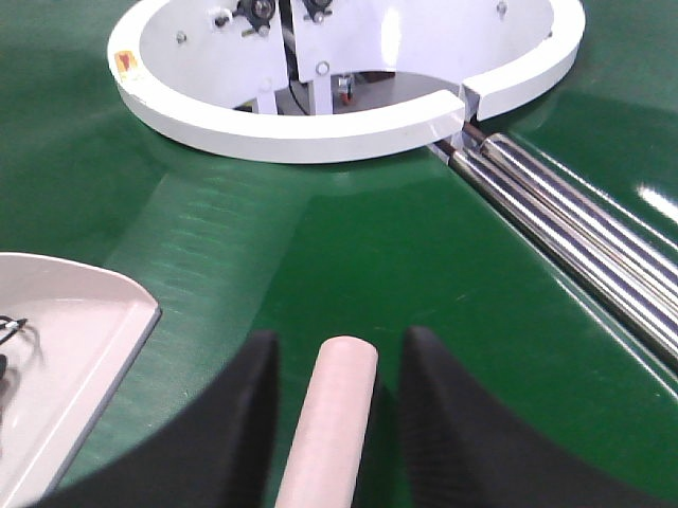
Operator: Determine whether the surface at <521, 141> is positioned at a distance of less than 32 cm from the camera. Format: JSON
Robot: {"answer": false}
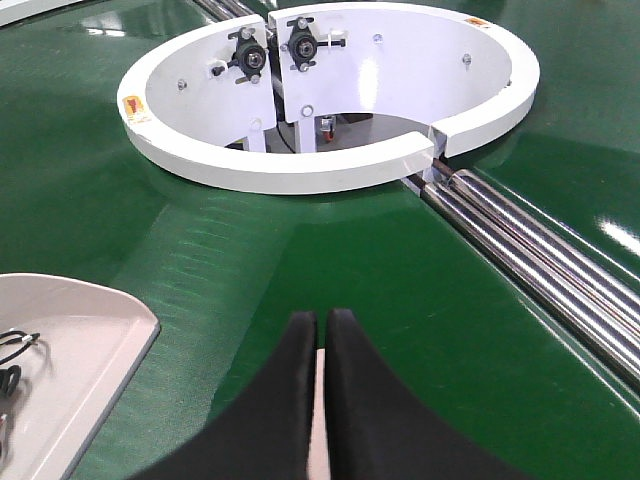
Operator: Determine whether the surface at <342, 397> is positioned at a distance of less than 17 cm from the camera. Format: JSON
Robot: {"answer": true}
